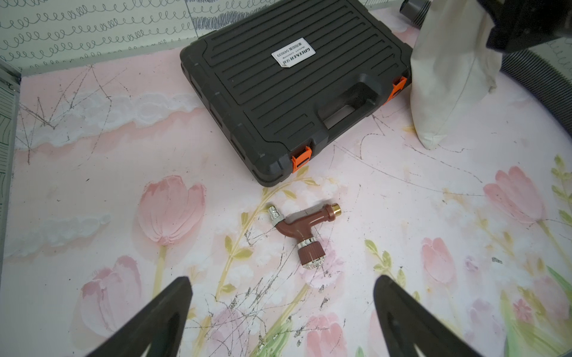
Up or down in the image to point at the black tool case seen at column 281, row 110?
up
What's the approach distance from the fingertips to the black tool case seen at column 281, row 110?
259 mm
What left-right shift would put the TCP in line with the black tool case seen at column 281, row 110?
left by 2 mm
